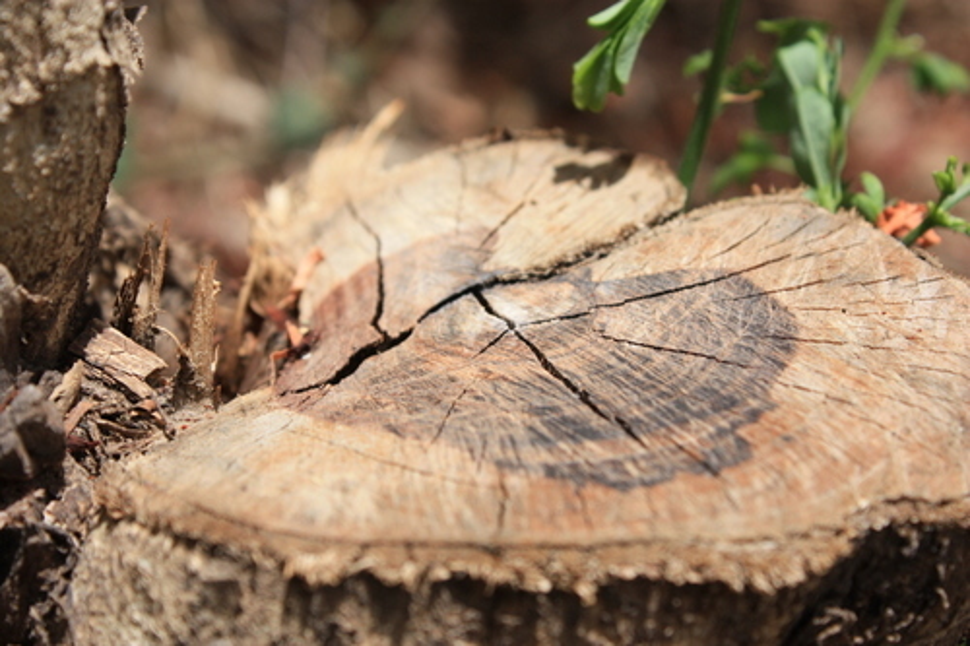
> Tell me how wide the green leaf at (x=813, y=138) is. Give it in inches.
0.3 inches.
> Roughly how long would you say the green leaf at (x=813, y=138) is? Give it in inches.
1.1 inches.
